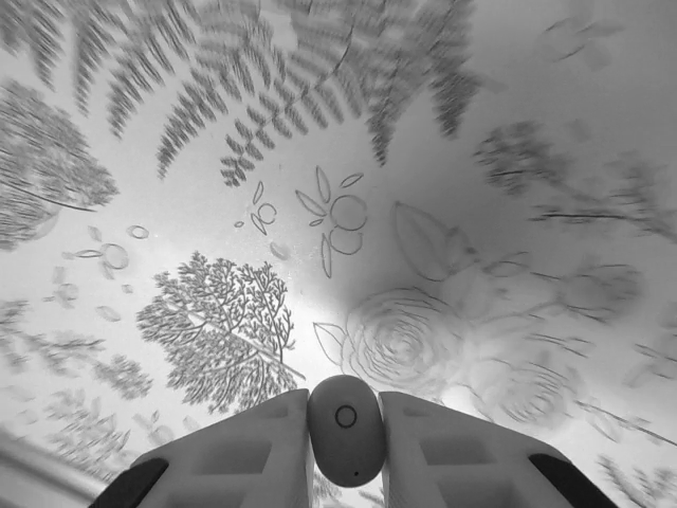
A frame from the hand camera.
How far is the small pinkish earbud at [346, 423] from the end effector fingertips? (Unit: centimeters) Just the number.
1.5
